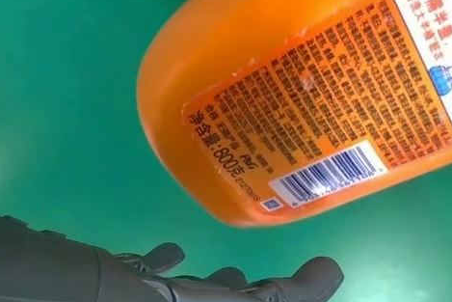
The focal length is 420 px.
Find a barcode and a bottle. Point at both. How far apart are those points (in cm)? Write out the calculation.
Barcode: at (353, 166), depth ≈ 12.6 cm
Bottle: at (360, 60), depth ≈ 10.4 cm
Gap in the image plane ≈ 2.7 cm
Depth gap = 12.6 − 10.4 = 2.2 cm
Distance = √(gap in the image plane² + depth gap²) = √(2.7² + 2.2²) = 3.5 cm
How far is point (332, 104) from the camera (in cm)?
11.3
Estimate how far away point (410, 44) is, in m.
0.099
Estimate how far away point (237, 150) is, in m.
0.128
